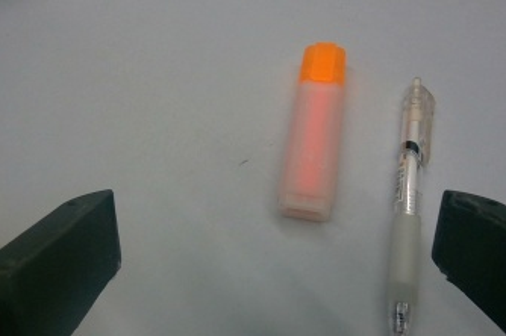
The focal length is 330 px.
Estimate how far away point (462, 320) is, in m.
0.128
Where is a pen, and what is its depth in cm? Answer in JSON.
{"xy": [420, 100], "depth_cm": 18.8}
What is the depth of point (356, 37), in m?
0.229
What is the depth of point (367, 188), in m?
0.163
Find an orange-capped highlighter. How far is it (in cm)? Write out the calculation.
Pixel: (308, 183)
Opposite edges: (291, 126), (338, 134)
Apparent size = √((338 - 291)² + (134 - 126)²) = 48 px
Physical size ≈ 2.4 cm
Distance = focal length × physical size / apparent size = 330 × 2.4 / 48 = 16.5 cm
